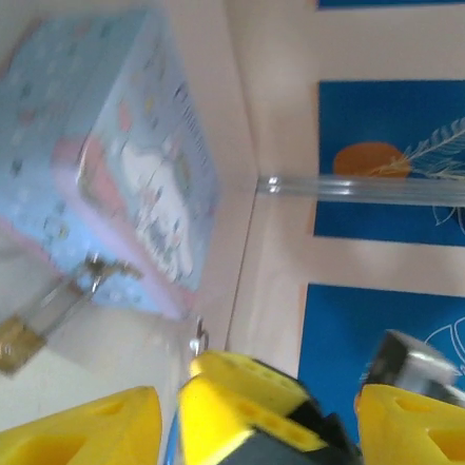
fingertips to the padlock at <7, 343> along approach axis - 10.4 cm.
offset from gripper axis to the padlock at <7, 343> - Left by 13.1 cm, down by 6.5 cm.
